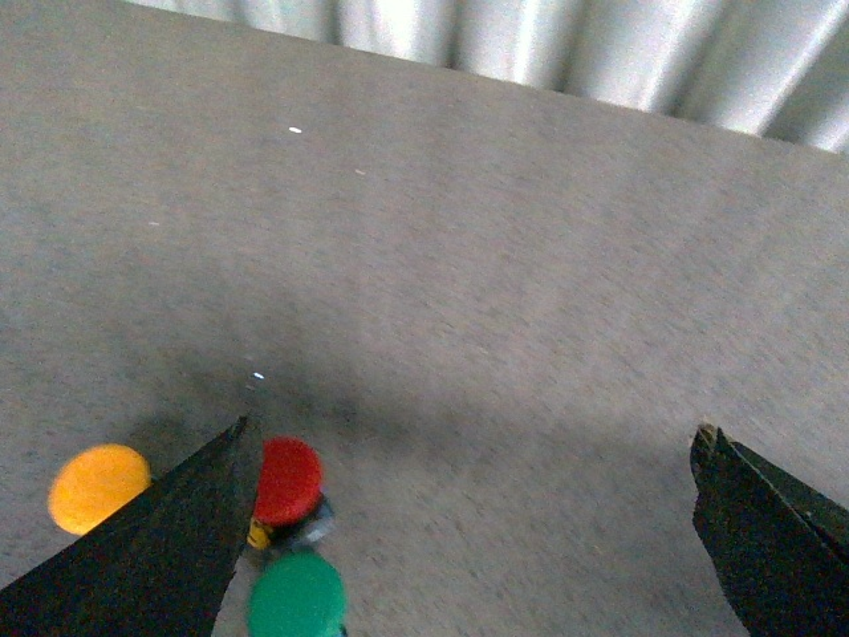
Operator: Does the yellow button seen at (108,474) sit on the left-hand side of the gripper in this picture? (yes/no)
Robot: Yes
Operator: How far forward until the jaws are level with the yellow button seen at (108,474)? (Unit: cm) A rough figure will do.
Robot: About 8 centimeters
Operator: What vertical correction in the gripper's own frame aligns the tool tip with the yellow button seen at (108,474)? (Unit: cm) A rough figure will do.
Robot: Down by 9 centimeters
